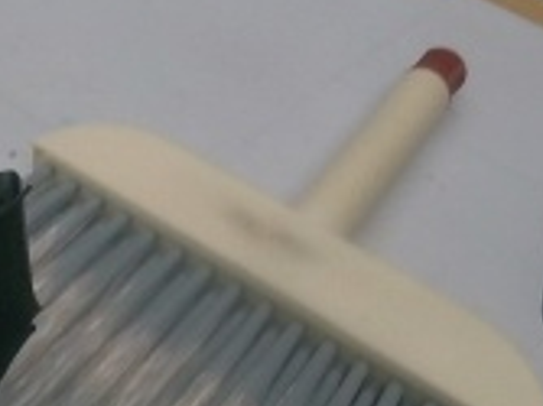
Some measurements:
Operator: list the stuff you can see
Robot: brush, pale surface, dark object at left edge
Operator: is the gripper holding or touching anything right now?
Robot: A dark part at the left edge is right by the bristles, but I can't tell if it's touching them.
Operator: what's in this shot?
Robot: A wide, cream-handled brush with grey bristles and a red tip on its handle lies on a pale surface, with a dark object at the left edge.
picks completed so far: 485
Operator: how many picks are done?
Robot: 485 picks
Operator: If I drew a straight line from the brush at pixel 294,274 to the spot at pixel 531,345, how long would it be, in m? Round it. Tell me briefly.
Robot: distance from the brush at pixel 294,274 to the spot at pixel 531,345 is roughly 0.09 metres
